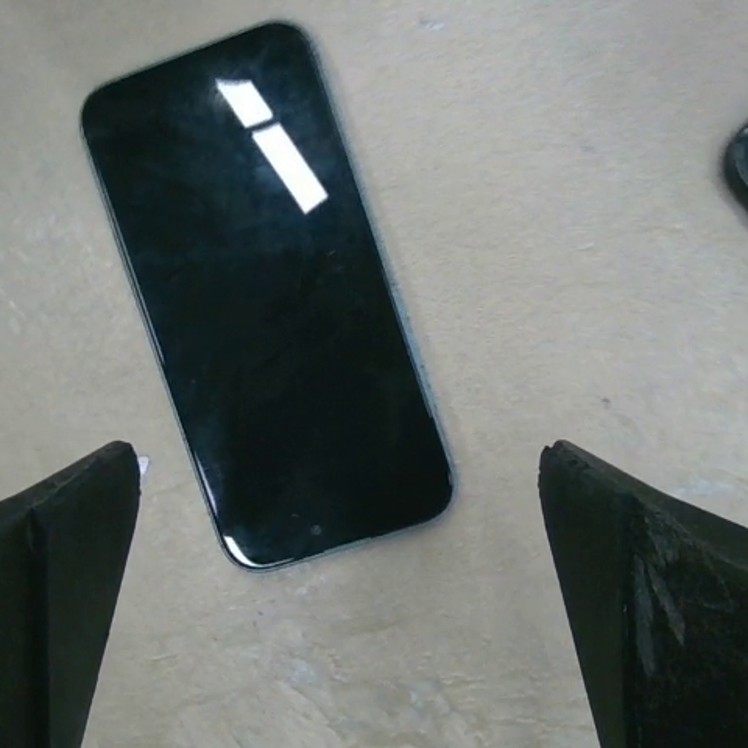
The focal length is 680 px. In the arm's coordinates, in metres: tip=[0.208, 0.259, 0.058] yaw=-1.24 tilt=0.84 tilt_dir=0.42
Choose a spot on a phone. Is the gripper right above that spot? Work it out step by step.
Phone: pixel (243, 232)
Spot straight below the gripper: (356, 430)
Error right in the picture ~ -0.032 m
Error up in the picture ~ 0.055 m
Picture right, in the arm's axes = (cos(yaw), sin(yaw)) = (cos(-1.24), sin(-1.24)) = (0.325, -0.946)
Picture up, in the arm's axes = (-sin(yaw), cos(yaw)) = (0.946, 0.325)
Move = error right * picture right + error up * picture up = -0.032 * (0.325, -0.946) + 0.055 * (0.946, 0.325) = (0.042, 0.048) m
Goal = tip + move = (0.208, 0.259) + (0.042, 0.048) = (0.250, 0.307) m
Distance to move = sqrt(0.042**2 + 0.048**2) = 0.064 m
Lined up (within 0.02 m)? 0.064 >= 0.02, so no
